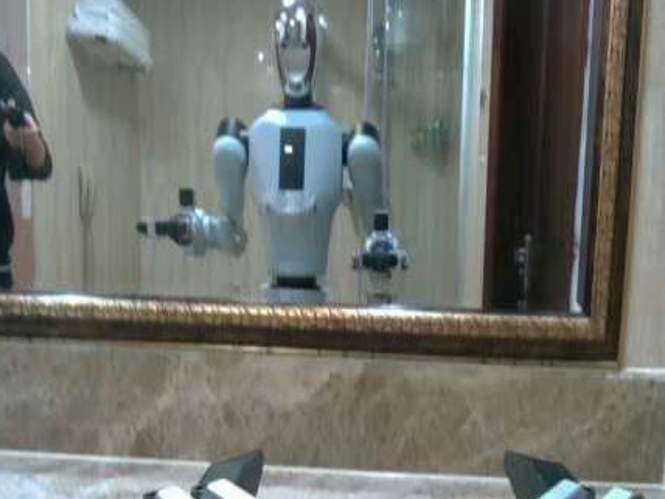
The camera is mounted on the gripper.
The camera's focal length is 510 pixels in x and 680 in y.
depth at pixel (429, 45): 2.57 m.
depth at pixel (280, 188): 1.50 m.
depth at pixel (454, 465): 0.69 m.
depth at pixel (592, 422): 0.67 m.
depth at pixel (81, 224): 2.68 m.
